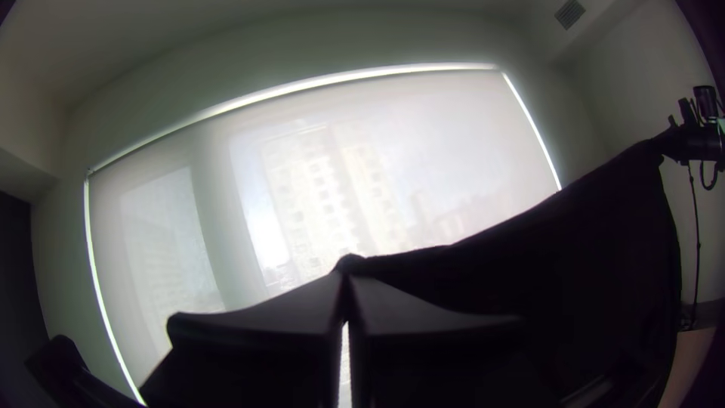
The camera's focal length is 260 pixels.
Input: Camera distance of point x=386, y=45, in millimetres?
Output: Approx. 911mm.
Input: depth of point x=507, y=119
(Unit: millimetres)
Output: Approx. 978mm.
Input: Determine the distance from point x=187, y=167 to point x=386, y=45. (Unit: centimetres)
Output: Approx. 89.2cm.
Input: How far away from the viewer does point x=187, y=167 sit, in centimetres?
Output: Approx. 75.6cm.
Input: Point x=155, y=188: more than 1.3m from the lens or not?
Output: No.
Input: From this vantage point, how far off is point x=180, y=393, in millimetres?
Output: Approx. 29mm.
